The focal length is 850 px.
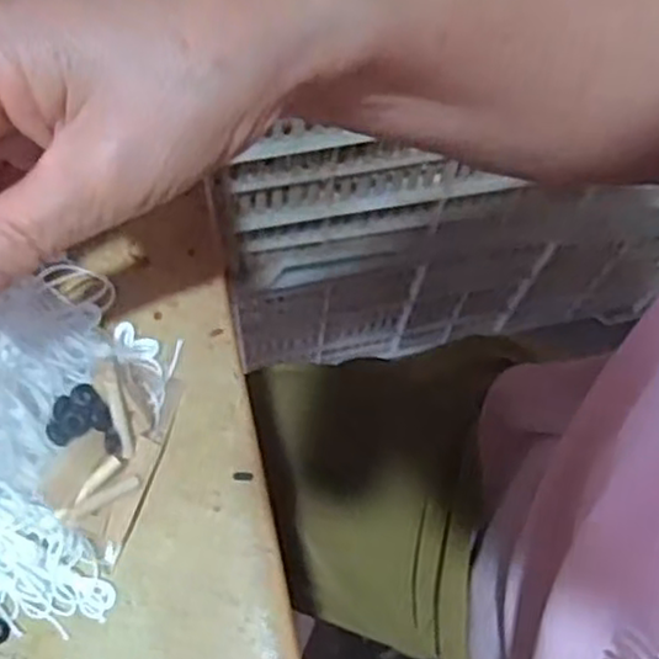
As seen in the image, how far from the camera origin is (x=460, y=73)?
11.59 inches

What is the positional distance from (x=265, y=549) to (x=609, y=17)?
0.217 meters

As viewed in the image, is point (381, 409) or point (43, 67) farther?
point (381, 409)

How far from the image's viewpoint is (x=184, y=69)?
22.2 centimetres

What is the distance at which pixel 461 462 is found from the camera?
0.498 meters

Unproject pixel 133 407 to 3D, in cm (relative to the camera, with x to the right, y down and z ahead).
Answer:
(-7.4, 3.0, 31.2)

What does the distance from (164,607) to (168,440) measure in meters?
0.065

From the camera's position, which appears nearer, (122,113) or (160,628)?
(122,113)

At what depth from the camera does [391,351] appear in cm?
107.8

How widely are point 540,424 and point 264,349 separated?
575mm

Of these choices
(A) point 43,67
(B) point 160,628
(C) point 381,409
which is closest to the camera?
(A) point 43,67

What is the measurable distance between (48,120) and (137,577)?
0.557ft

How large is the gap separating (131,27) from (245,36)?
0.097 feet

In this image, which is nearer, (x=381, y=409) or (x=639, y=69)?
(x=639, y=69)

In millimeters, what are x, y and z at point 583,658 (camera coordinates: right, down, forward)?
(93, 123, 311)

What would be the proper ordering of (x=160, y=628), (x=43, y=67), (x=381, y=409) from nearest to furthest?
(x=43, y=67) → (x=160, y=628) → (x=381, y=409)

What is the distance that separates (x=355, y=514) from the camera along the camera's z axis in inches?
20.32

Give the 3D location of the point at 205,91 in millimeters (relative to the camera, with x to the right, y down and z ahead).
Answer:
(-33, -58, 226)

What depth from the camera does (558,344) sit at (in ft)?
3.908

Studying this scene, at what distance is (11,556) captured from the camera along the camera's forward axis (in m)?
0.301

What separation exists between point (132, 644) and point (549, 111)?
0.245 meters

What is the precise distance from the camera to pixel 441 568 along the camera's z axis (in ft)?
1.564

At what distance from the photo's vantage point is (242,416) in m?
0.331
